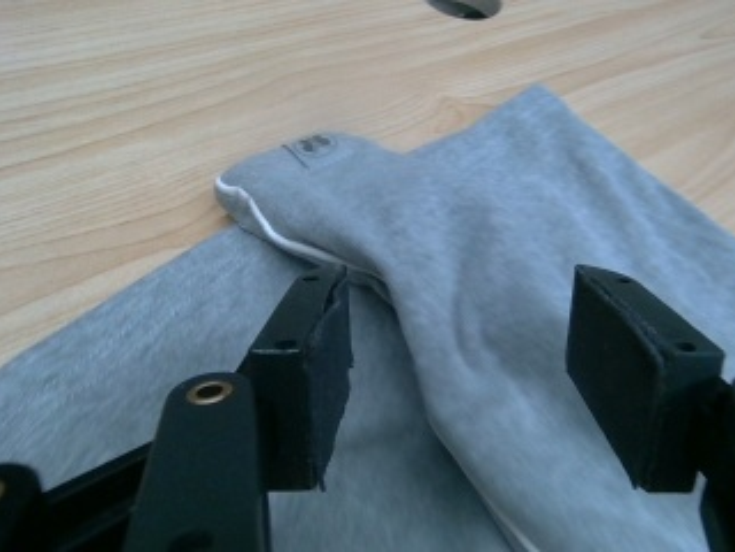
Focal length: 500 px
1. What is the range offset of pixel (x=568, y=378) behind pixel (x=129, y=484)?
0.088 m
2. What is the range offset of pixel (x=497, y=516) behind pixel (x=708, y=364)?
0.060 m
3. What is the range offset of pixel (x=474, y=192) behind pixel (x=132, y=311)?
0.030 m
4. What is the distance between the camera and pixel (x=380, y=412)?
0.153 m
